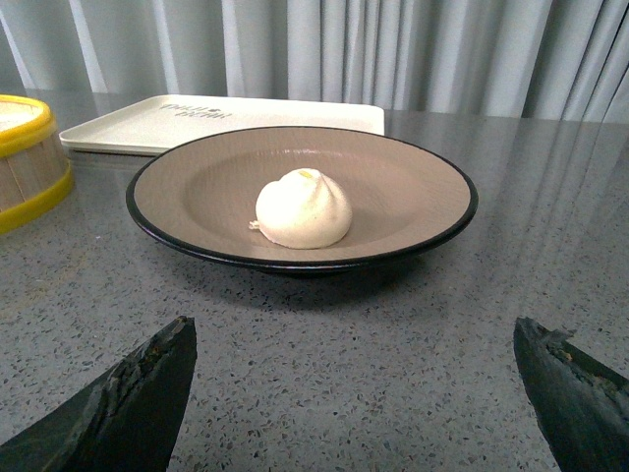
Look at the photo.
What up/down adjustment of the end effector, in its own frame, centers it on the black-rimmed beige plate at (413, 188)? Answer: 3.7 centimetres down
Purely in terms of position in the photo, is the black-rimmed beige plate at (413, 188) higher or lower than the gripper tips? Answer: higher
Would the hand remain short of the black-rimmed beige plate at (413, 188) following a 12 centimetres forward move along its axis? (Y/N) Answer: Y
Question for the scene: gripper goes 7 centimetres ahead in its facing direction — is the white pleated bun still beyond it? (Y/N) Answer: Y
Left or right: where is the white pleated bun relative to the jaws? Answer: left
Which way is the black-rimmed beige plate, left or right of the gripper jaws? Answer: right
